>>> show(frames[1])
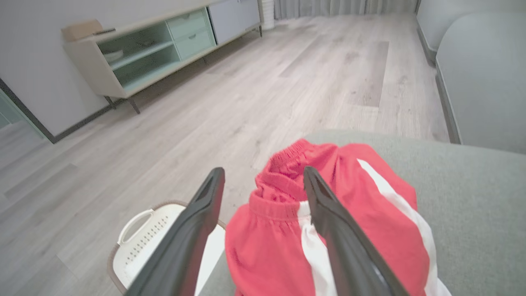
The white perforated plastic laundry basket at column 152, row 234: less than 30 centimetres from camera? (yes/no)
no
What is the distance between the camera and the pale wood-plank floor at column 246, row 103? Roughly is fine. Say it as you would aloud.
one hundred thirty centimetres
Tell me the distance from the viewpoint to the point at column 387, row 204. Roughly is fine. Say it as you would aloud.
eighteen centimetres
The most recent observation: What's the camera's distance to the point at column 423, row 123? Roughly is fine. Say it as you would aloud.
ninety centimetres
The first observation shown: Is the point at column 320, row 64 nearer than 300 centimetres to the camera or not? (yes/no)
yes
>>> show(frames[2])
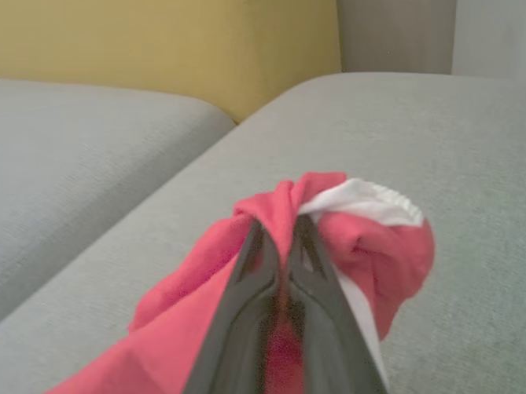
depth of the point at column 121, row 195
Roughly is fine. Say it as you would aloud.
fifty-three centimetres
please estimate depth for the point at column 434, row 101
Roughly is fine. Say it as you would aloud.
forty-four centimetres
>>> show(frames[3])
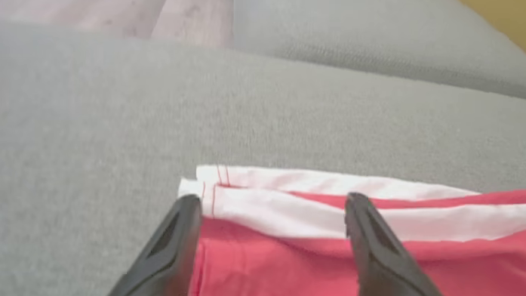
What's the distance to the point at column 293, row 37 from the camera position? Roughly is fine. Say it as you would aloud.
fifty-nine centimetres
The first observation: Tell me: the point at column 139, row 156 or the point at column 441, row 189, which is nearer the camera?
the point at column 441, row 189
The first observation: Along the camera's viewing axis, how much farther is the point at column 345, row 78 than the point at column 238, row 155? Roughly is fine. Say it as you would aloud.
forty-two centimetres
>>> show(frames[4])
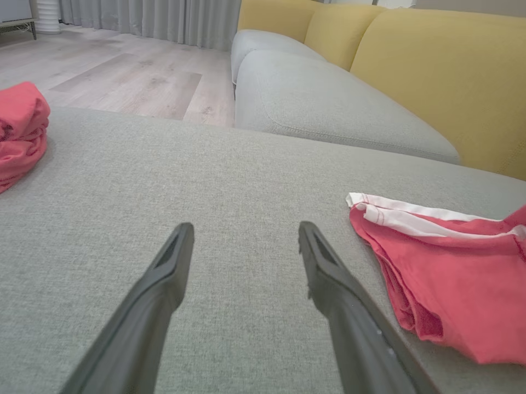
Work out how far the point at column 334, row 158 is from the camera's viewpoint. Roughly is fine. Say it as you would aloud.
forty centimetres
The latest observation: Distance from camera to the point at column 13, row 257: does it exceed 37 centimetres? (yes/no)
no
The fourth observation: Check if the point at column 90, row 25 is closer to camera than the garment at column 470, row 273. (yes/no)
no
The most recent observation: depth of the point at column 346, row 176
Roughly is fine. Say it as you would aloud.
thirty-five centimetres
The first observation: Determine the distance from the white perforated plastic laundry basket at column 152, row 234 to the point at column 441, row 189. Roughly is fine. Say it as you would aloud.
seventy-one centimetres
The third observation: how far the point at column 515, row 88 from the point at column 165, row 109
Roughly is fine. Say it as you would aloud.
sixty-two centimetres
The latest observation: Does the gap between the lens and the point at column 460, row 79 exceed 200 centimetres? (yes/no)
no
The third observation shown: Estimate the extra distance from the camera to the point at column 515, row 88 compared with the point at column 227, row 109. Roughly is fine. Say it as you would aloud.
thirty-four centimetres
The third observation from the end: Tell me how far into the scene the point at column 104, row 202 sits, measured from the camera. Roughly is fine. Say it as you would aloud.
fifty-one centimetres
